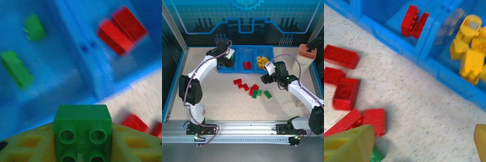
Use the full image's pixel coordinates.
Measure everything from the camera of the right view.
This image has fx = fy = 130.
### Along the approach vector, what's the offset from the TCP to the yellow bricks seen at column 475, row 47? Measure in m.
Approx. 0.220 metres

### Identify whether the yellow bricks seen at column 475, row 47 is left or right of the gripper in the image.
Right

